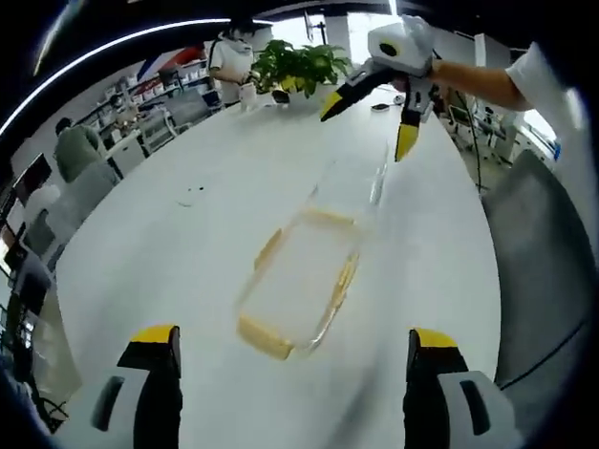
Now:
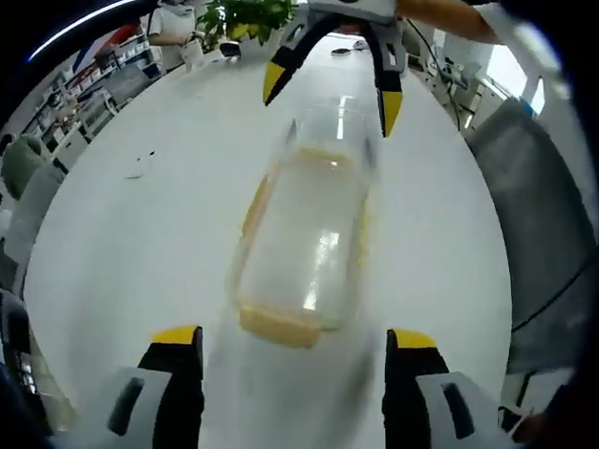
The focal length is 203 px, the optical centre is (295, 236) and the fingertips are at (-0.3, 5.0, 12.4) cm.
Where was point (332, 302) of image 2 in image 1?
[308, 327]
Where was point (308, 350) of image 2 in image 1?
[283, 361]
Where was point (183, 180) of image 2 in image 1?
[222, 215]
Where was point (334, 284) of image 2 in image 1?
[314, 315]
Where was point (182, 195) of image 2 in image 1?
[218, 227]
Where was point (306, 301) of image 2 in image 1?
[288, 323]
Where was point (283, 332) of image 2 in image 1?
[265, 341]
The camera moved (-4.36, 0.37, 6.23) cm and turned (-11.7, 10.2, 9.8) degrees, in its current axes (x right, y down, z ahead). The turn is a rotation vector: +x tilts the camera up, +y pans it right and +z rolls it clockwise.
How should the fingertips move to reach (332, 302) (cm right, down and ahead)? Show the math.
In image 1: (308, 327)
Lens distortion: small
With the camera's turn undone = (308, 327) rotated by (11.7, -10.2, -9.8) degrees = (283, 281)
Parallax in x = 283 - 332 = -49 px
Pixels from centre = 283 - 295 = -12 px
Depth = (focal length * move right - pixels from centre * move ahead) / parallax = (203 * (-4.36) - (-12) * 6.23) / (-49) = (-885.08 - (-74.76)) / (-49) = -810.32 / (-49) = 16.5 cm
Right of the camera: about 3.2 cm
Down from the camera: about 5.7 cm
Offset = (right, down, depth) - fingertips = (3.2, 5.7, 16.5) - (-0.3, 5.0, 12.4) = (3.5, 0.7, 4.1) cm
Between the fingers? no
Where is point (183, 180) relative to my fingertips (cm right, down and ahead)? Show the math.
In image 1: (222, 215)
Lens distortion: too large to triangulate
Estimated depth: about 23.8 cm
Right of the camera: about -15.2 cm
Down from the camera: about -7.6 cm
Offset = (right, down, depth) - fingertips = (-15.2, -7.6, 23.8) - (-0.3, 5.0, 12.4) = (-14.9, -12.6, 11.4) cm
Between the fingers? no
